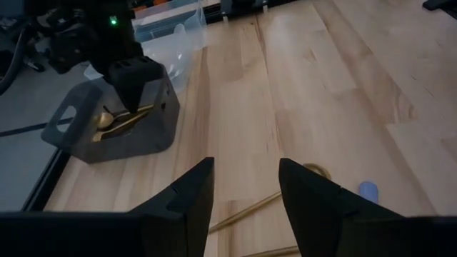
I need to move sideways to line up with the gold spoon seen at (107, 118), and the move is 25.2 centimetres left.
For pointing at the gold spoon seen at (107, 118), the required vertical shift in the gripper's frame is down.
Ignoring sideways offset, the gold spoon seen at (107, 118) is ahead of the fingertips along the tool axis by 33.4 centimetres.
